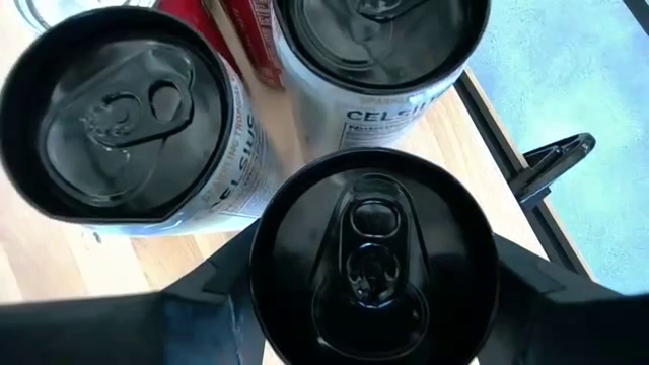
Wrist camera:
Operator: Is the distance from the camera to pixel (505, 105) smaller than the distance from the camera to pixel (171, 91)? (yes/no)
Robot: no
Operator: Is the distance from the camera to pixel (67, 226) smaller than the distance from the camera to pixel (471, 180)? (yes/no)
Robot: no
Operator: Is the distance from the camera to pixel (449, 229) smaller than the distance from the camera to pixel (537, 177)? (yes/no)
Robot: yes
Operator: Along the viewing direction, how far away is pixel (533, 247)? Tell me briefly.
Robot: Estimated at 22.5 cm.
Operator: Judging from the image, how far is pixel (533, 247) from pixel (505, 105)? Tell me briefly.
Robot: approx 105.0 cm
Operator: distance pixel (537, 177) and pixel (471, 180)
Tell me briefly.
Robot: 5.3 cm
